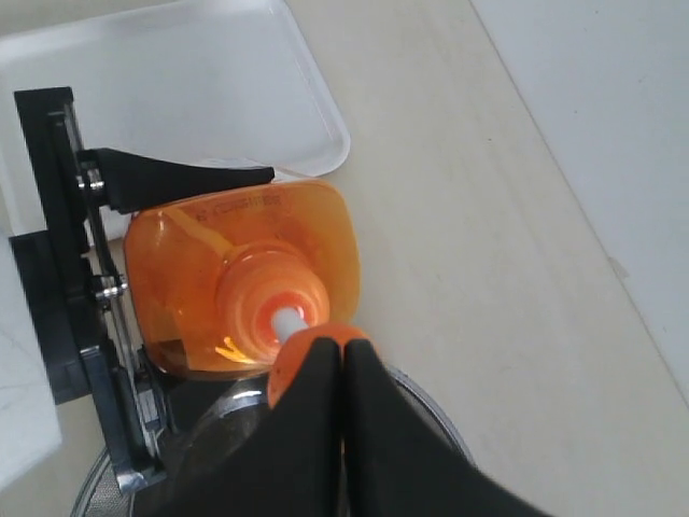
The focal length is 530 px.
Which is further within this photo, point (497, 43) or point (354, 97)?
point (497, 43)

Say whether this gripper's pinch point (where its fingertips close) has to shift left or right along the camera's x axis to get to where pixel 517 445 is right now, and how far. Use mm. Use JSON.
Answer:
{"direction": "right", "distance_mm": 124}

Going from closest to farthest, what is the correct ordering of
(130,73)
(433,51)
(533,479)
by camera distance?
(533,479) → (130,73) → (433,51)

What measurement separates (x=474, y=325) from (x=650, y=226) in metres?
0.168

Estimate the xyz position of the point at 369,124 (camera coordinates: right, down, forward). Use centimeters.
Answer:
(2.3, -9.5, 45.4)

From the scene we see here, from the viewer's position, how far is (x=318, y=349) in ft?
0.359

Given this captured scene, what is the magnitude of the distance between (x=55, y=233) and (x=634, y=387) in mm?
413

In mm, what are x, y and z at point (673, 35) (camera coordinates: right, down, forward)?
(229, -139, 371)

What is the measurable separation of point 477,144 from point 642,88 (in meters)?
0.129

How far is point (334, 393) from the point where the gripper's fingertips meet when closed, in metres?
0.026

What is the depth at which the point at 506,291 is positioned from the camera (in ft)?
1.382

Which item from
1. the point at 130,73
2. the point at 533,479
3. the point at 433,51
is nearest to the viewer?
the point at 533,479

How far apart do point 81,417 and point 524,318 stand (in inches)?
12.57

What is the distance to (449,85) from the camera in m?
0.485

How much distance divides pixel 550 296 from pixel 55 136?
0.370 meters

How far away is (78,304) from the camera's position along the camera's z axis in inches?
6.60

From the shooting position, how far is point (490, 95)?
49.0cm

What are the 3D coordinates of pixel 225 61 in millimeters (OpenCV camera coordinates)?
(-99, -145, 448)

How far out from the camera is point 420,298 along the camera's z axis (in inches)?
15.98

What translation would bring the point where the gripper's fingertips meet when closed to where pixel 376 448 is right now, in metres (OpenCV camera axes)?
(0.005, -0.002, -0.045)

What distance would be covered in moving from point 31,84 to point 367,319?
31.3cm

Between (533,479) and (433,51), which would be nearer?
(533,479)

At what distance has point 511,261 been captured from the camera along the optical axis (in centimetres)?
43.2

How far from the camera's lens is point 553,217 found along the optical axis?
45.4cm

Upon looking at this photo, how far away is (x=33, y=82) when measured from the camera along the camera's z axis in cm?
41.2

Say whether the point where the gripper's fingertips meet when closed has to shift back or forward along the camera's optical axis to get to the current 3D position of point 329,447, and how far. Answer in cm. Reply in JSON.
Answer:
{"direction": "back", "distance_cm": 4.2}
